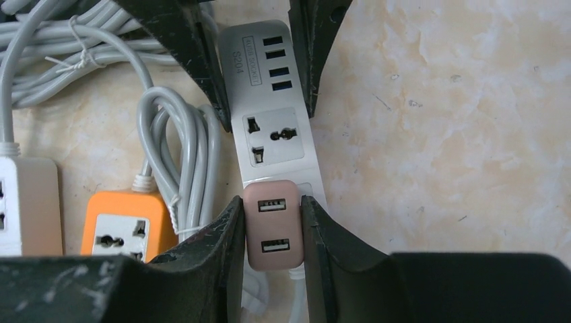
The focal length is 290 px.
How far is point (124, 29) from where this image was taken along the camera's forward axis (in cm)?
19.6

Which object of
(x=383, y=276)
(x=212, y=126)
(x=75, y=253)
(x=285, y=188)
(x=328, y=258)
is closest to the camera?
(x=383, y=276)

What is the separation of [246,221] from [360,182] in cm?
12.6

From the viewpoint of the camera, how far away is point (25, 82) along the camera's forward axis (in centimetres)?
20.7

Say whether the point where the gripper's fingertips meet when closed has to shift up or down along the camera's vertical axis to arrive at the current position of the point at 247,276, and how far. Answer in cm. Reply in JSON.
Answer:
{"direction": "down", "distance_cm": 5.8}

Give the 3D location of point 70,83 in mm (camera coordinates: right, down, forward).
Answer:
(-154, -58, 206)

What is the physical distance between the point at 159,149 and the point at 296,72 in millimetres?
100

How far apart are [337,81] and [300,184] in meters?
0.090

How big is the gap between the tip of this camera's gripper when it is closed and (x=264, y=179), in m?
0.032

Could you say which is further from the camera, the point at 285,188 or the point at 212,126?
the point at 212,126

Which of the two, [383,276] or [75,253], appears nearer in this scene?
[383,276]

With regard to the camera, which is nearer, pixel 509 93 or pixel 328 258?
pixel 328 258

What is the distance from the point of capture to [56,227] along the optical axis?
0.202 meters

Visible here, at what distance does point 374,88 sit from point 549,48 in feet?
0.457

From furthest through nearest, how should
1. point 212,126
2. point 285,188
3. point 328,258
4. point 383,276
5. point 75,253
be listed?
point 75,253, point 212,126, point 285,188, point 328,258, point 383,276

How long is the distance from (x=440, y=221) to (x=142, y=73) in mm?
231

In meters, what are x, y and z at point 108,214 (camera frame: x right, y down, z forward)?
(-0.111, 0.032, 0.181)

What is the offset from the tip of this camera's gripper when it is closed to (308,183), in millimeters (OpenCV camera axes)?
(18, -8, 29)

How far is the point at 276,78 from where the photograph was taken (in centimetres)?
18.6

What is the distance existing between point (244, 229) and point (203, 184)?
8.3cm

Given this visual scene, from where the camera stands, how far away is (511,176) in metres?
0.213

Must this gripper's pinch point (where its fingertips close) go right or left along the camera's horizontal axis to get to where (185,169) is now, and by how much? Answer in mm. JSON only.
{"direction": "left", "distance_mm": 55}

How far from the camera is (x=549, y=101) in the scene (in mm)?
218

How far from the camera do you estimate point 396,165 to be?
0.214 metres

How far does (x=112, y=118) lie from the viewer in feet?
0.711

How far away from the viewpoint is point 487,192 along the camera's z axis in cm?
21.3

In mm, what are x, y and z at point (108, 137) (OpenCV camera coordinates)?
(-132, -19, 216)
